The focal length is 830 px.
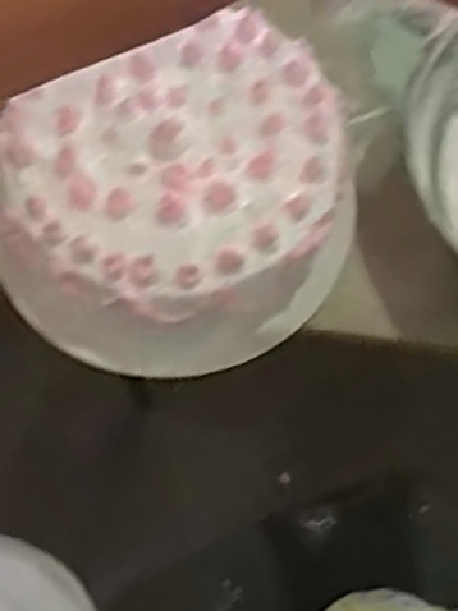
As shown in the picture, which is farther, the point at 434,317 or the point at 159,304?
the point at 434,317

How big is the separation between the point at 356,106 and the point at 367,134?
0.025m

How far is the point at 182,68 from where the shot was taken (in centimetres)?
51.6

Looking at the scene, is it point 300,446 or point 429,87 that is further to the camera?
point 300,446

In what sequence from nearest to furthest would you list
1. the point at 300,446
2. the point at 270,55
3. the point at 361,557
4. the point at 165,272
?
the point at 165,272, the point at 270,55, the point at 361,557, the point at 300,446

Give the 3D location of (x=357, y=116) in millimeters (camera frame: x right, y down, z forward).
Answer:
(91, -132, 600)

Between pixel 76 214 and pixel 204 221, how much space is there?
7.4 cm

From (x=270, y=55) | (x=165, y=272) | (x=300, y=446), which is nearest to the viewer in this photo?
(x=165, y=272)

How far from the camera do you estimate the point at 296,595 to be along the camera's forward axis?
1.904 ft

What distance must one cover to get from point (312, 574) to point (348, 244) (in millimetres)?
237

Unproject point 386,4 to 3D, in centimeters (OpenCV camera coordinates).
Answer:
(11.4, -21.7, 62.3)

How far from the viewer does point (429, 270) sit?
556 mm

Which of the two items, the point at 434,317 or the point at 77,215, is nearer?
the point at 77,215

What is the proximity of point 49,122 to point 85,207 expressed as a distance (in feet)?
0.187

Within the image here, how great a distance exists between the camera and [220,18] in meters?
0.528

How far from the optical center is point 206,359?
1.747ft

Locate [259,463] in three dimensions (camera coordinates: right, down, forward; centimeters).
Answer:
(4.0, 21.1, 108.6)

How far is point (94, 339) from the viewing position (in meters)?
0.537

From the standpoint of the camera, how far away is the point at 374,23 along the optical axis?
62.4 cm

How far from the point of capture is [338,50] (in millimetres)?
629

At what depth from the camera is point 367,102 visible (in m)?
0.602

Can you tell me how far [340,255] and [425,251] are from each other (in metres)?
0.057

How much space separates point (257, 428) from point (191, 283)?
0.662 meters
